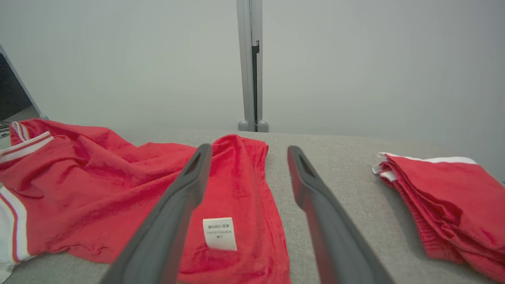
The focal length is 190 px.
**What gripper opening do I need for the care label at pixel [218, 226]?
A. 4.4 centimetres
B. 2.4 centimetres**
B

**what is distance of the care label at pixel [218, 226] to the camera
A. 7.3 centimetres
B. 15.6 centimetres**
B

